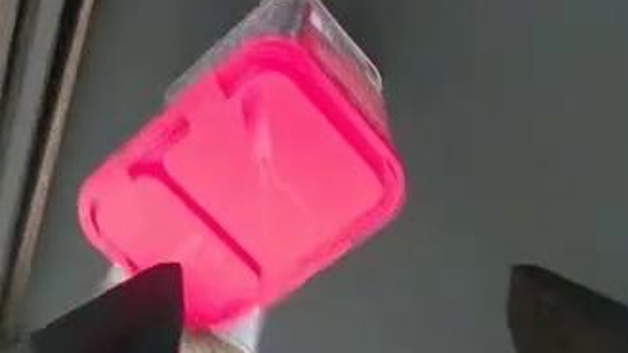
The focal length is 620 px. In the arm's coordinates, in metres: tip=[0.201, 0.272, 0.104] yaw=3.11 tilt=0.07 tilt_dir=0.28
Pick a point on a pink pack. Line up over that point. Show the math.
Pink pack: pixel (243, 184)
Going straight down, the gripper lands at: (350, 234)
Offset right in the picture ≈ -0.022 m
Offset up in the picture ≈ 0.012 m
Picture right, in the arm's axes = (cos(yaw), sin(yaw)) = (cos(3.11), sin(3.11)) = (-1.000, 0.032)
Picture up, in the arm's axes = (-sin(yaw), cos(yaw)) = (-0.032, -1.000)
Move = offset right · picture right + offset up · picture up = -0.022 · (-1.000, 0.032) + 0.012 · (-0.032, -1.000) = (0.022, -0.013) m
Target = tip + move = (0.201, 0.272) + (0.022, -0.013) = (0.223, 0.259) m
Distance to move = √(0.022² + (-0.013)²) = 0.026 m
Lined up to begin with (within 0.02 m)? 0.026 ≥ 0.02, so no
